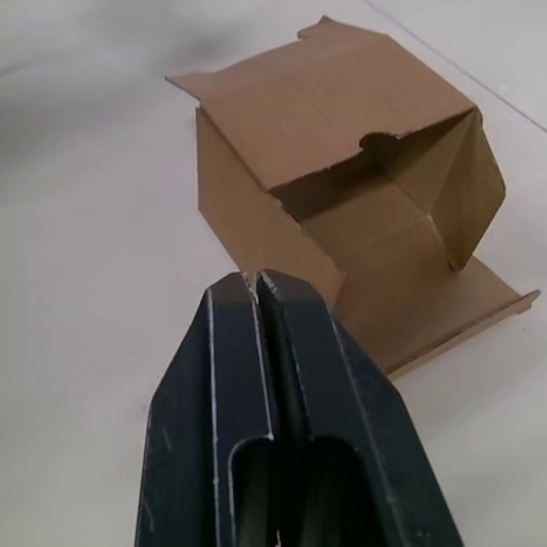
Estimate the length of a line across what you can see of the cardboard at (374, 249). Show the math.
Real span ≈ 16.7 cm
Edge pixels: (293, 43), (419, 362)
Span in the image = √((419 - 293)² + (362 - 43)²) = 343 px
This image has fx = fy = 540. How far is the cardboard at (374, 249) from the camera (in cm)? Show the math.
Distance = focal length · real span / span in the image = 540 · 16.7 / 343 = 26.3 cm
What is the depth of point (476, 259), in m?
0.26
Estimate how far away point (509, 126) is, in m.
0.32
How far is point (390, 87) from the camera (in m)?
0.24
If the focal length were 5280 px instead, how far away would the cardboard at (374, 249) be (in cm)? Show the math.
Distance = focal length · real span / span in the image = 5280 · 16.7 / 343 = 257.1 cm
